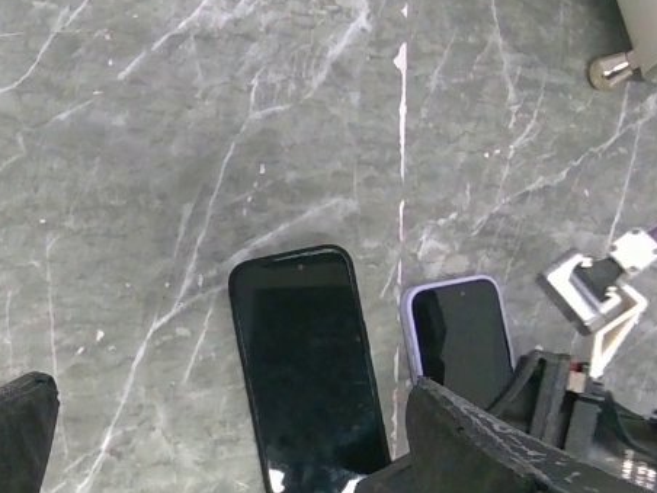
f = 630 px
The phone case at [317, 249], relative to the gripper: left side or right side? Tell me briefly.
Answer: Right, judging by the image.
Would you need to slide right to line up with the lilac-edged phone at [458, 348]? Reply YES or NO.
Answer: YES
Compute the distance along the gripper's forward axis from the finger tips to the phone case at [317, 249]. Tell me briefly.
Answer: 19.9 cm or so.
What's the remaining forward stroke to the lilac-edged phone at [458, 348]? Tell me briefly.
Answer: It's 16.5 cm.
